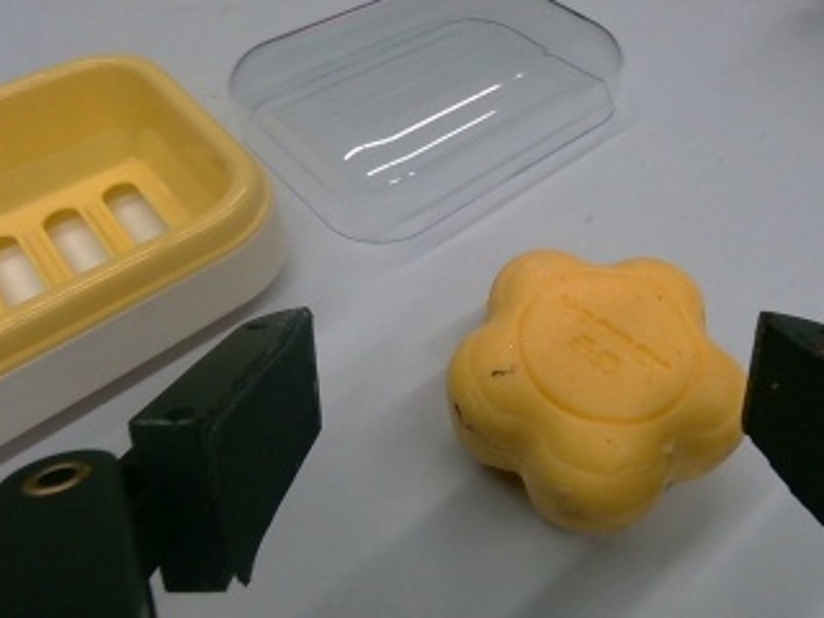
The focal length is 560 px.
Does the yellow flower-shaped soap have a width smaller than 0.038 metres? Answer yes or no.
No.
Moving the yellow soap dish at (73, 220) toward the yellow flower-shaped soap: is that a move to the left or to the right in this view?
Right.
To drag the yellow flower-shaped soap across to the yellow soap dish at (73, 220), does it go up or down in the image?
Up.
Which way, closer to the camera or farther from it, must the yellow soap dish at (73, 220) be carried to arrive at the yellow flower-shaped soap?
Closer.
